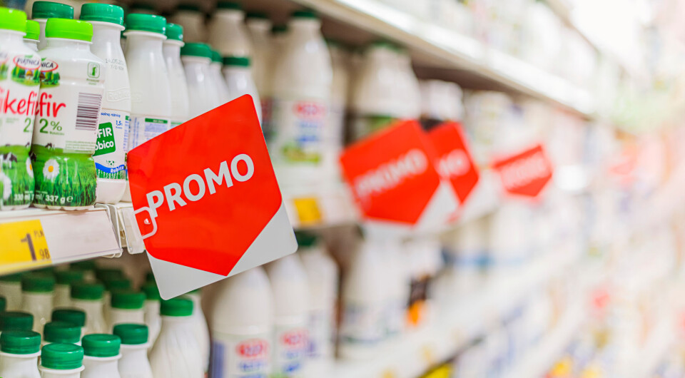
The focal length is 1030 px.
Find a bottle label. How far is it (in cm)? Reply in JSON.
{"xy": [112, 145], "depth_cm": 88.5}
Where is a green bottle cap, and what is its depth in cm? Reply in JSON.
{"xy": [69, 29], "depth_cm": 82.0}
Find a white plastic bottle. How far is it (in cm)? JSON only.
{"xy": [68, 117], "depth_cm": 81.9}
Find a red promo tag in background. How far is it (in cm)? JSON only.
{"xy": [209, 198], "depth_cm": 91.3}
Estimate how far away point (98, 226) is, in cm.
83.9
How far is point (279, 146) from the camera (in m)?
1.258
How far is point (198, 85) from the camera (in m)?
1.035
